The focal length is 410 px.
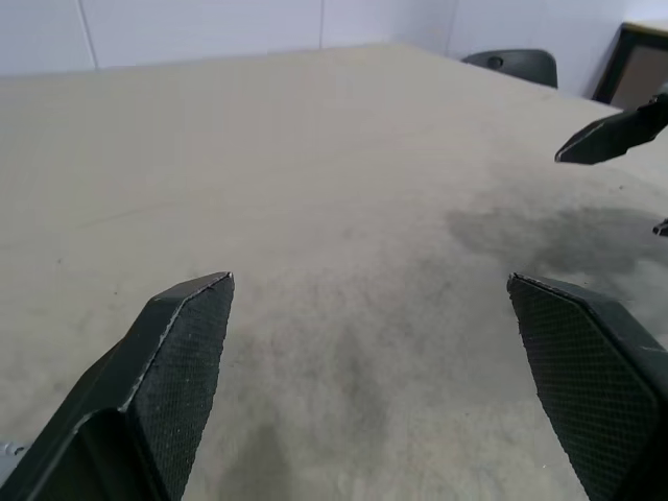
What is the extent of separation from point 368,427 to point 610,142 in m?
0.220

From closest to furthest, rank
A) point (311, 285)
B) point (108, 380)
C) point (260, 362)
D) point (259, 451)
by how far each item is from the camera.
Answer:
point (108, 380), point (259, 451), point (260, 362), point (311, 285)

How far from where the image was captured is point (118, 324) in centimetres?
20.6

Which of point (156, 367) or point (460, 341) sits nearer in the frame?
point (156, 367)

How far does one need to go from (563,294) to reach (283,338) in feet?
0.489

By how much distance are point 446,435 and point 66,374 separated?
0.170 metres

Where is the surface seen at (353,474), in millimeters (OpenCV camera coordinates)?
(5, 86, 157)

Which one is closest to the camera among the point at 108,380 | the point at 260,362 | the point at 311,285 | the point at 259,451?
the point at 108,380

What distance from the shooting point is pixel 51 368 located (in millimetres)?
182

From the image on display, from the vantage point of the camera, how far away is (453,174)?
1.224ft

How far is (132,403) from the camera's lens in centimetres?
5.7

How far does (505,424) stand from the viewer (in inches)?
6.98

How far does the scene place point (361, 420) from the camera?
0.572 ft

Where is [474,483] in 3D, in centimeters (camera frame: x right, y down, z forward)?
(5.2, 9.0, 15.7)

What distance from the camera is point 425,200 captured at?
1.082 feet

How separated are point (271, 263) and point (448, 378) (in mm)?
123

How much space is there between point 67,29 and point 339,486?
67.2cm

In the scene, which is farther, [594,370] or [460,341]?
[460,341]

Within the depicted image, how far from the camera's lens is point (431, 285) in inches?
9.75

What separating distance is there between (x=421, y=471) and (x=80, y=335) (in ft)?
0.560

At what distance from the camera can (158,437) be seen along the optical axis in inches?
2.45

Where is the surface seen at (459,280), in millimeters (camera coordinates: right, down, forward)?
(75, 17, 253)

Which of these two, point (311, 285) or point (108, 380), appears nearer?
point (108, 380)
